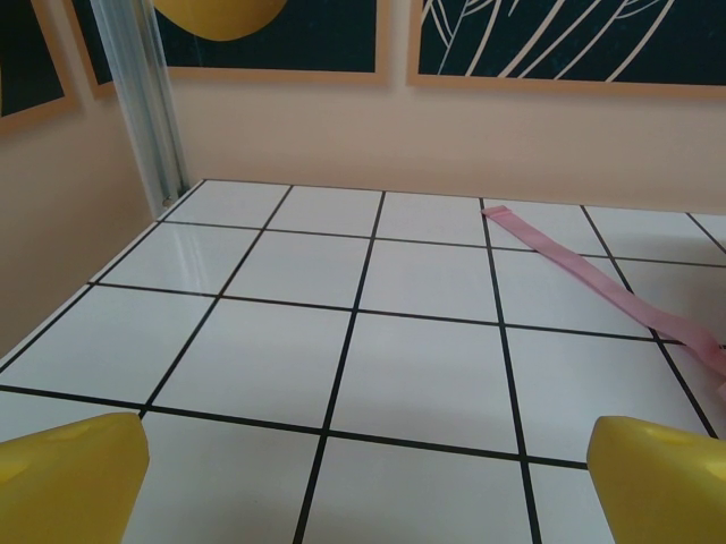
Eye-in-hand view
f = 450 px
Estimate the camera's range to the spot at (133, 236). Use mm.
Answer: around 465 mm
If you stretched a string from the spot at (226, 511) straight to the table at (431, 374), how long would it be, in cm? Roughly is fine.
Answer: around 13 cm
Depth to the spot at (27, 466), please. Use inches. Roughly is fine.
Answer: around 3 in
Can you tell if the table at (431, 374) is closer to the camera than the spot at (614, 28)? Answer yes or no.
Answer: yes
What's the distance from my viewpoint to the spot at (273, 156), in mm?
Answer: around 491 mm
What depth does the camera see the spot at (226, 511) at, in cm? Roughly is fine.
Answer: around 20 cm
